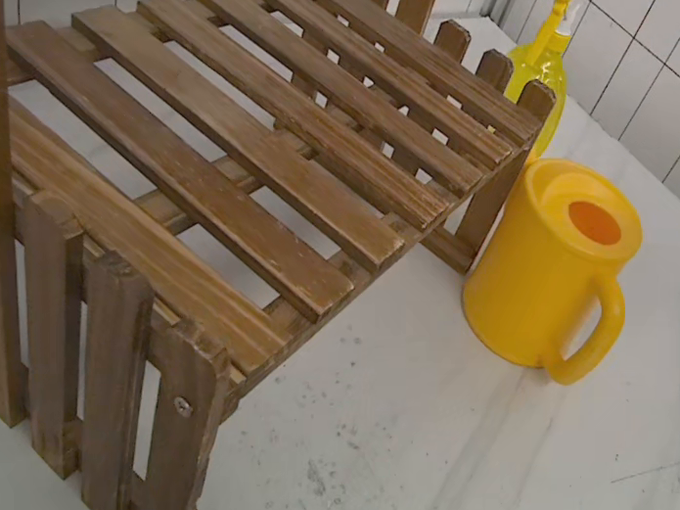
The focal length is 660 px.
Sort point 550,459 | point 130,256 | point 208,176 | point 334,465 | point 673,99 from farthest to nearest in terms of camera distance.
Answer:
point 673,99 → point 550,459 → point 334,465 → point 208,176 → point 130,256

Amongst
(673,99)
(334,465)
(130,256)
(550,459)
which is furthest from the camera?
(673,99)

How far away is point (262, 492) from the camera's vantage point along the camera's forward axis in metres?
0.382

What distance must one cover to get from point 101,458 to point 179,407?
81mm

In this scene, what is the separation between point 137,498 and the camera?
0.340 metres

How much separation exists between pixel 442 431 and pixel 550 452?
0.259 feet

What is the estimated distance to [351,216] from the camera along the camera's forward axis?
30.8cm

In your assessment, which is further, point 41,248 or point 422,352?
point 422,352

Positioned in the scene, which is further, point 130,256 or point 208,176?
point 208,176

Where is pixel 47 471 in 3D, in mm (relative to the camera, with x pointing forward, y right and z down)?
(365, -135, 95)

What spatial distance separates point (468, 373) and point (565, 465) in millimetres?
85

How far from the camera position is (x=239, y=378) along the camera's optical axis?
0.813ft

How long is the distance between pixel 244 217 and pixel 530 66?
0.363m

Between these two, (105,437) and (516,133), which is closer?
(105,437)

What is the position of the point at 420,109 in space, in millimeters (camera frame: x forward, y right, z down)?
(386, 50, -82)

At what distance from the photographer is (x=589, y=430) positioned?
46.3cm

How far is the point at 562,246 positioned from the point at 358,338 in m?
0.149

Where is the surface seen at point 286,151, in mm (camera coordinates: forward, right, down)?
(324, -23, -47)

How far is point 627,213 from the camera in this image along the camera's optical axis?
444 millimetres

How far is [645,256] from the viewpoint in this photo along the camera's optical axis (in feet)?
2.006

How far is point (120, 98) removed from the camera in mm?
313

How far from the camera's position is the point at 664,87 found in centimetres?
72.0

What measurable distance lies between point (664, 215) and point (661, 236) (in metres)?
0.038
